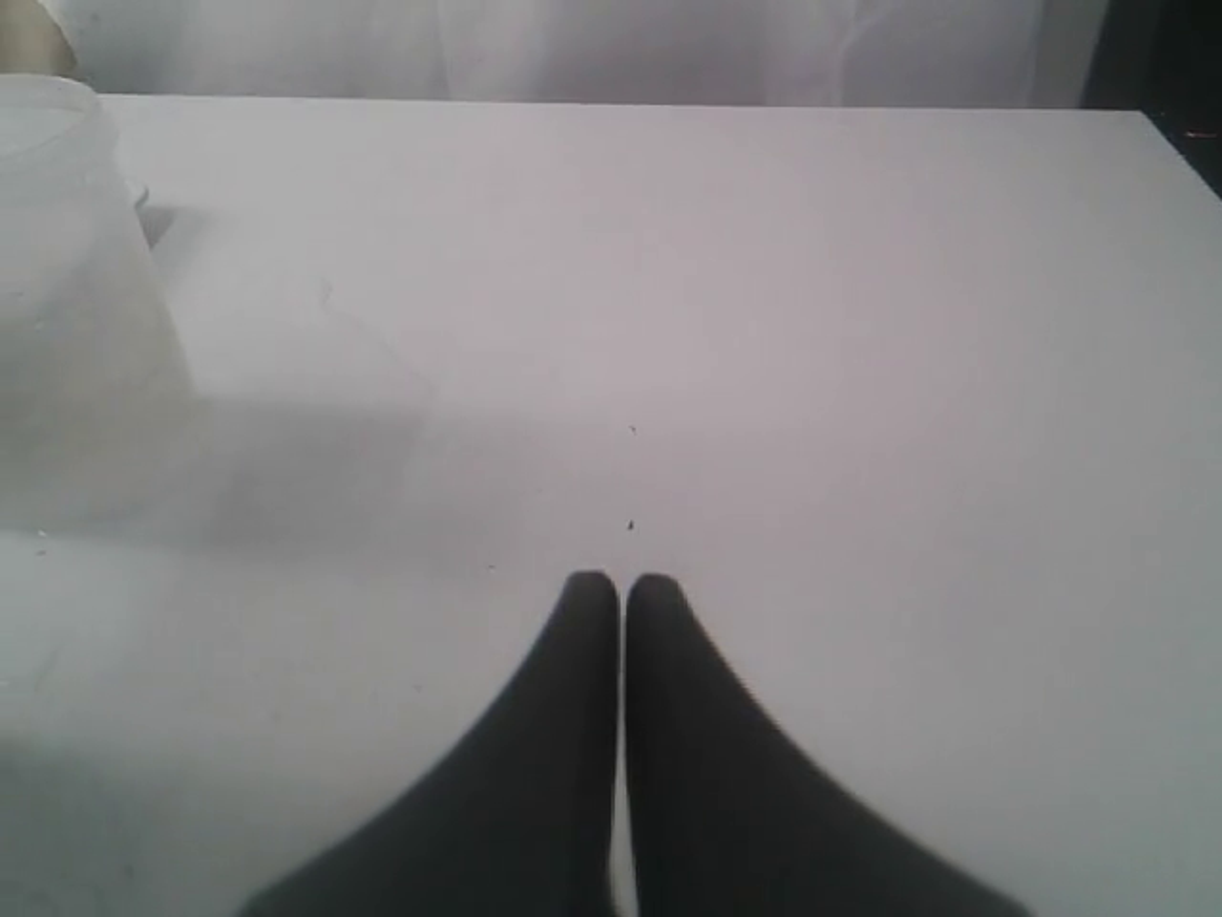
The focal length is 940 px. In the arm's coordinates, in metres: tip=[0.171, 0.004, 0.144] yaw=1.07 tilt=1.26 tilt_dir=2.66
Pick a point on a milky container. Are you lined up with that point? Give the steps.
Milky container: pixel (77, 287)
Where the gripper would land if lowered vertically: below the image
Error right in the image ≈ -0.170 m
Error up in the image ≈ 0.188 m
Image right, in the arm's axes = (cos(yaw), sin(yaw)) = (cos(1.07), sin(1.07)) = (0.480, 0.877)
Image up, in the arm's axes = (-sin(yaw), cos(yaw)) = (-0.877, 0.480)
Move = error right · image right + error up · image up = -0.170 · (0.480, 0.877) + 0.188 · (-0.877, 0.480) = (-0.246, -0.059) m
New position = tip + move = (0.171, 0.004) + (-0.246, -0.059) = (-0.075, -0.055) m
Distance to move = √((-0.246)² + (-0.059)²) = 0.253 m
Lined up (within 0.02 m)? 0.253 ≥ 0.02, so no
